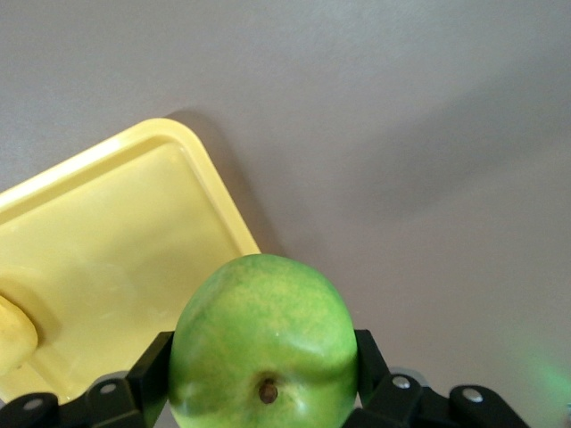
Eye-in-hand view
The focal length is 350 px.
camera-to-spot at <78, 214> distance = 33 cm
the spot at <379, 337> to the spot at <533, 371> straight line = 22 cm
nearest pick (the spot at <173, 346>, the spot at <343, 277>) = The spot at <173, 346>
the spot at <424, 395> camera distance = 11 cm
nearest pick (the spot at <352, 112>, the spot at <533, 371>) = The spot at <352, 112>
